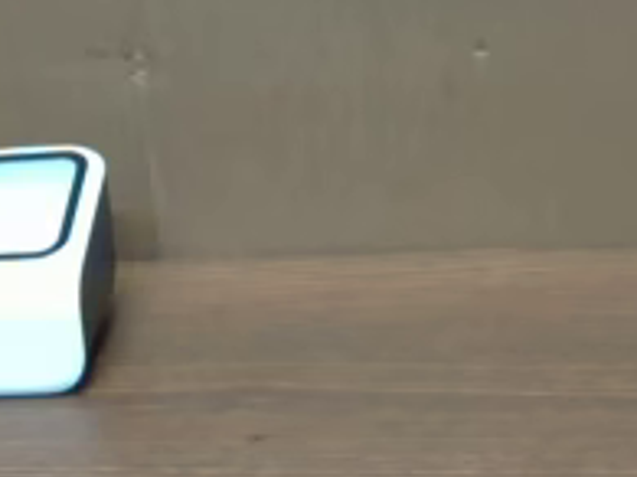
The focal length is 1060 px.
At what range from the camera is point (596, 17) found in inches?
22.71

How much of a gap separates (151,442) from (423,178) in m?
0.24

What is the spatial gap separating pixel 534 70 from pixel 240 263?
0.660 ft

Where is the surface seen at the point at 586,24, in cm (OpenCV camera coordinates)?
(14.0, -11.2, 57.9)

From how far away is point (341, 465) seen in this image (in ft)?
1.43

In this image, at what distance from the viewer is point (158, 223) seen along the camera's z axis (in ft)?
2.11

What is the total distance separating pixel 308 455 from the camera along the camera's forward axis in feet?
1.46

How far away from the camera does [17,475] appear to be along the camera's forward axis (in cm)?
44.5

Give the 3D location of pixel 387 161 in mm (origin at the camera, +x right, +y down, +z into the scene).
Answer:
(38, -43, 617)

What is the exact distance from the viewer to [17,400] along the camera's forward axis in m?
0.51

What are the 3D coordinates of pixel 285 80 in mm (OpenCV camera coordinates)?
(-20, -89, 605)

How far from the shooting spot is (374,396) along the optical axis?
0.49 meters

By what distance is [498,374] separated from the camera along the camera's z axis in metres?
0.50

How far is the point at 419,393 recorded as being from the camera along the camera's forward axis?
0.49m
